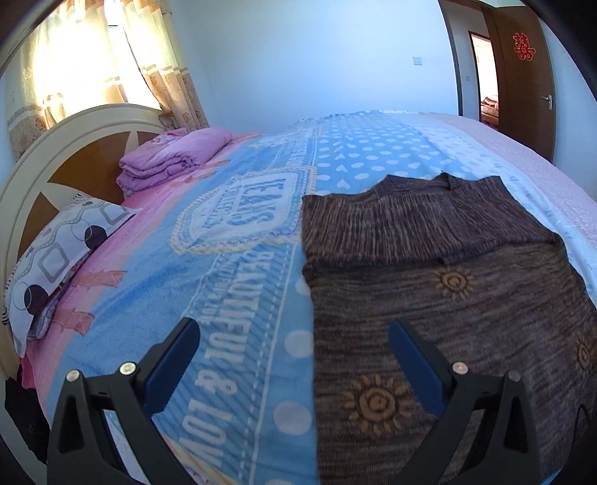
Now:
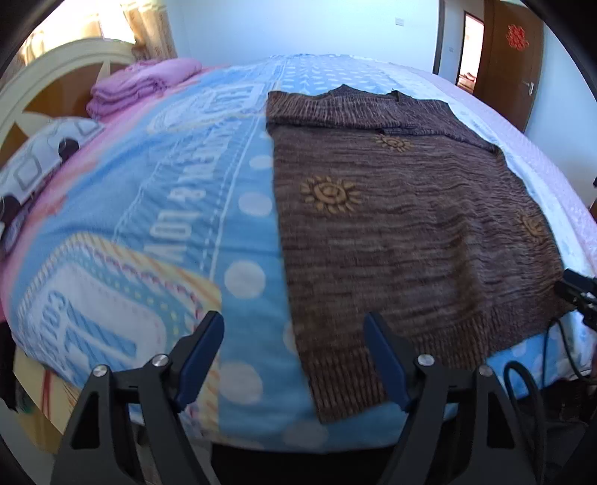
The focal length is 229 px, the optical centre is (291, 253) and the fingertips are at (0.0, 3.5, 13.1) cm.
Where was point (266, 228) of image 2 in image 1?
[304, 452]
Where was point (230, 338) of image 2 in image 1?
out of view
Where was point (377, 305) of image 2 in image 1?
out of view
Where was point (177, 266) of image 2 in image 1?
[215, 469]
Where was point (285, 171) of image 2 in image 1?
[327, 368]
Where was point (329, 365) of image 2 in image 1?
out of view
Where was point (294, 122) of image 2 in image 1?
[337, 265]
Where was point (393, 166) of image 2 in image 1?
[455, 336]
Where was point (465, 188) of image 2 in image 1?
[529, 349]
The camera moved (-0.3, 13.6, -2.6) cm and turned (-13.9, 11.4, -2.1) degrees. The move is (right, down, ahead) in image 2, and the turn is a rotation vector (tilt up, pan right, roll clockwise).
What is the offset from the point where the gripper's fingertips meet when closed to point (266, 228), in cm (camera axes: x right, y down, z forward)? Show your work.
In image 1: (304, 452)
Lens distortion: too large to triangulate
Estimated depth ≈ 18.3 cm
Right of the camera = (x - centre x) × depth / focal length = (266 - 291) × 18.3 / 229 = -2.0 cm
Down from the camera = (y - centre y) × depth / focal length = (228 - 253) × 18.3 / 229 = -2.0 cm
From the fingertips = (right, down, depth) - fingertips = (-2.0, -2.0, 18.3) - (0.0, 3.5, 13.1) = (-2.0, -5.5, 5.2) cm
Is that point where the fingertips would close? no
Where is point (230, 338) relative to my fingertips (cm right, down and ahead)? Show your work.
In image 1: out of view, so can't triangulate
Estimated depth ≈ 14.2 cm
Right of the camera ≈ -4.1 cm
Down from the camera ≈ 5.6 cm
From the fingertips = (right, down, depth) - fingertips = (-4.1, 5.6, 14.2) - (0.0, 3.5, 13.1) = (-4.1, 2.1, 1.1) cm
Is that point where the fingertips would close? no
